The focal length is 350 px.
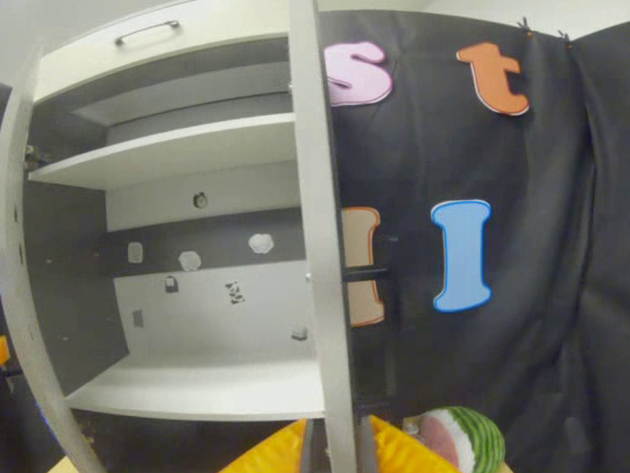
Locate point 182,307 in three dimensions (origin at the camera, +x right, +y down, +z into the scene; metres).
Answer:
(-0.288, 0.165, 0.679)

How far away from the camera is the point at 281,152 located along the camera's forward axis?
22.83 inches

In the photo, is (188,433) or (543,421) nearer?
(188,433)

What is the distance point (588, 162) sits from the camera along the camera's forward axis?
2.291 ft

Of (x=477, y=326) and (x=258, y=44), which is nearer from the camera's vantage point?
(x=258, y=44)

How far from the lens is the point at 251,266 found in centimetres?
67.7

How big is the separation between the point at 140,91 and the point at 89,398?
61.9 centimetres

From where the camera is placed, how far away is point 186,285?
0.676 meters

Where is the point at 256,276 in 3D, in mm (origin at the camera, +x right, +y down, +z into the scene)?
(-120, 91, 678)

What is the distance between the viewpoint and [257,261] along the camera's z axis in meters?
0.676

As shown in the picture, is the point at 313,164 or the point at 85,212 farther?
the point at 85,212

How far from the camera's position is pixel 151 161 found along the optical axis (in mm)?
499

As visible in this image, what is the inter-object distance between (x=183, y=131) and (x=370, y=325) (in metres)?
0.591

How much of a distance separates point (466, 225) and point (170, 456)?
85.9 cm

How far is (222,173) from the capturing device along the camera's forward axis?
26.03 inches

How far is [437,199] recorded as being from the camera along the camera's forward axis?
73.2 centimetres

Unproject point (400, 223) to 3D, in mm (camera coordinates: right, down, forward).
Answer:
(187, -34, 733)

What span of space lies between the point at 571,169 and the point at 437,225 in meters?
0.429

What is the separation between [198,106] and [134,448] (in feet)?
2.687

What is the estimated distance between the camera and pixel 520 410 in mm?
754

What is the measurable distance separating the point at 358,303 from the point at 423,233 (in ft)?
0.753

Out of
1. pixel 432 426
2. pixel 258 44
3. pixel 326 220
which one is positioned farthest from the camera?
pixel 432 426

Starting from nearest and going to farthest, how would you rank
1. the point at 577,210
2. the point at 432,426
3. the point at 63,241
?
the point at 63,241, the point at 432,426, the point at 577,210
